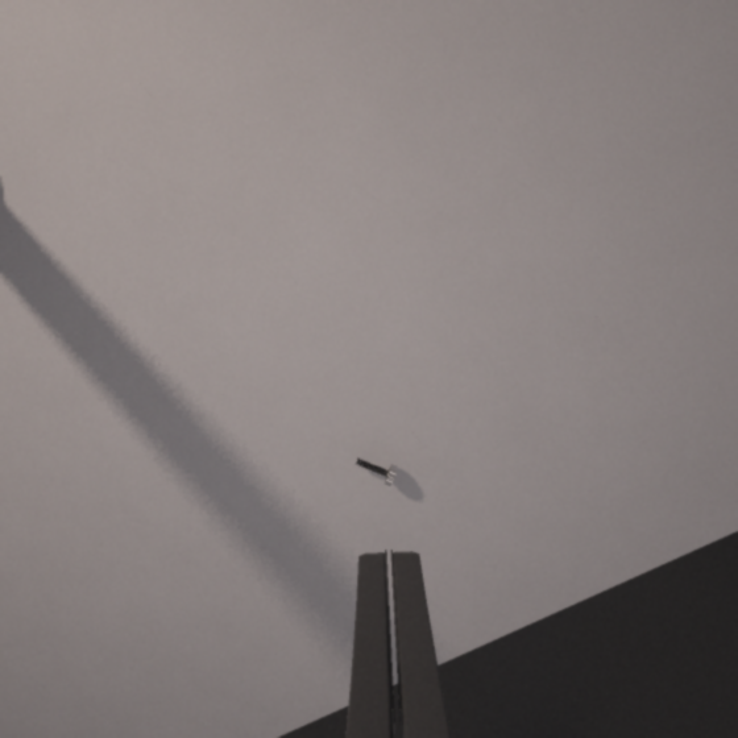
Depth estimate for the bolt seen at <378, 471>, please. 388 mm.
Between the spot at pixel <421, 316> and the spot at pixel <154, 457>, which is nearer the lens? The spot at pixel <421, 316>.
How far do you reckon the bolt seen at <378, 471> is from the spot at pixel <233, 85>? 330 mm.
How far away does the spot at pixel <486, 349> sit from the point where this was shot? 357 mm.
Find out if the spot at pixel <233, 85> is farther than 200 mm from the camera
Reply YES or NO. YES.
